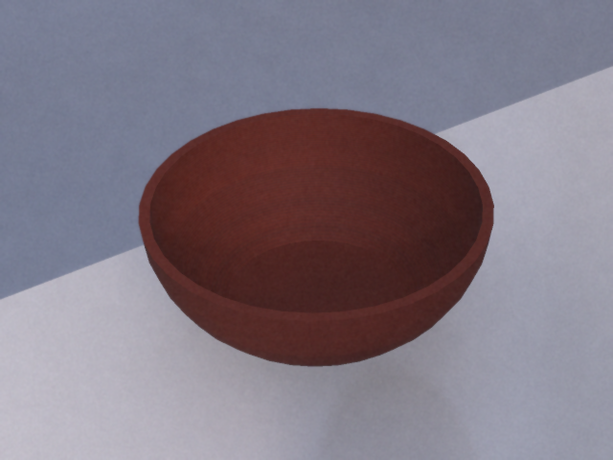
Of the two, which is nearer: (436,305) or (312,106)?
(436,305)

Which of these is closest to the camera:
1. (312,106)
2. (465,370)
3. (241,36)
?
(465,370)

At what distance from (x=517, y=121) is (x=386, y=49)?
4.656 feet

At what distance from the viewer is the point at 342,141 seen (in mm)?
438

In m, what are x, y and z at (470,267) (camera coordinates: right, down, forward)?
(0.042, 0.010, 0.378)

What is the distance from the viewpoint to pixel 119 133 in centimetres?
175.6

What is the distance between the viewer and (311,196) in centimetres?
44.1

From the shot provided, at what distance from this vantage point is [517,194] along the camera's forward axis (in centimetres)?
46.2

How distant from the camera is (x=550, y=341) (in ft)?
1.336

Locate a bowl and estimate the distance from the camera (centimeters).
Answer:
(316,233), 43.9 centimeters

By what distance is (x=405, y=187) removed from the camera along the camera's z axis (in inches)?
17.03

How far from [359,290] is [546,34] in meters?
1.556

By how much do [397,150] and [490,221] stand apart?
1.98 inches

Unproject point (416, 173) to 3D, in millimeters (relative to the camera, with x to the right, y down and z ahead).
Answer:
(32, -16, 430)

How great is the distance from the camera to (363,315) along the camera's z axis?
36.3cm

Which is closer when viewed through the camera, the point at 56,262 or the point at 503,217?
the point at 503,217

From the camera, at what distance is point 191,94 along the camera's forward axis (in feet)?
5.978

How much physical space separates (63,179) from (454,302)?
4.393ft
